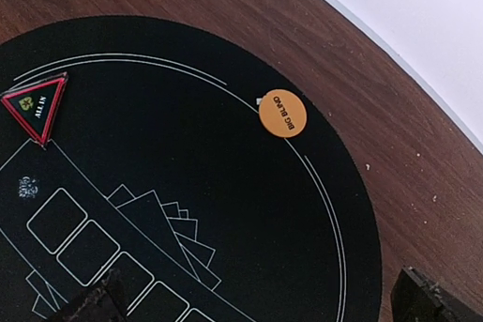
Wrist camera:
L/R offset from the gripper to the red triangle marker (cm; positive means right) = -19.5
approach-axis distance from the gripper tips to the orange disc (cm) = 21.9
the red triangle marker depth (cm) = 22.6
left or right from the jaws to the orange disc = right
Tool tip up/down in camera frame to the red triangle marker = up
